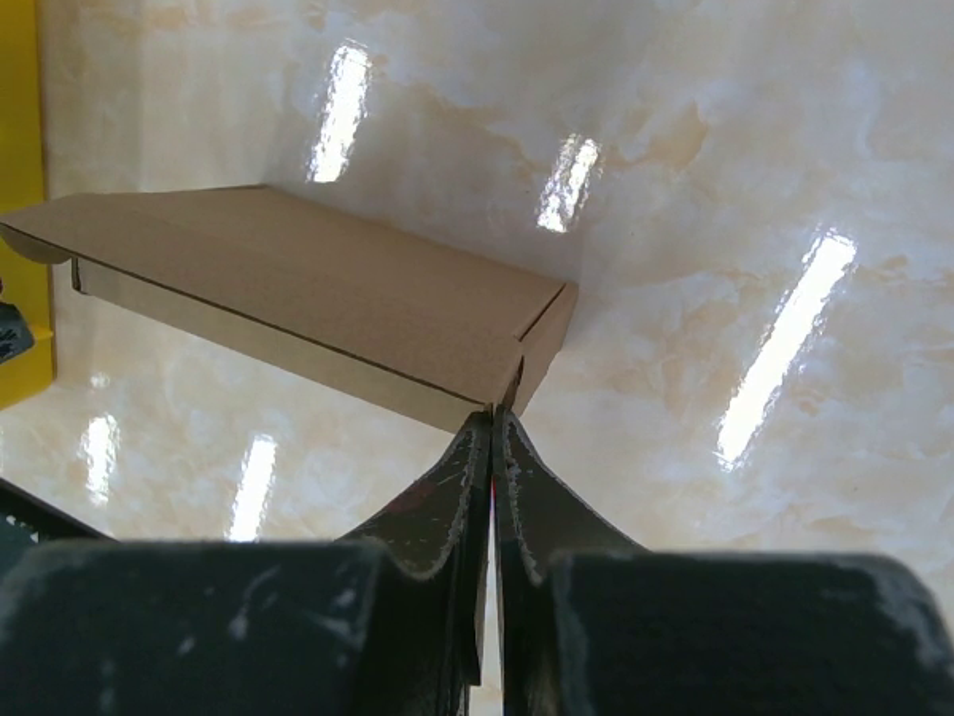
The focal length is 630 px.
Question: The yellow plastic tray located at <26, 374> sits toward which compass direction, west or east, if this photo was taken with the camera level and looking north?
Answer: west

Question: Where would you grab the yellow plastic tray located at <26, 374>, its left or right side, to pull it out toward the nearest side edge of the image?
Answer: left

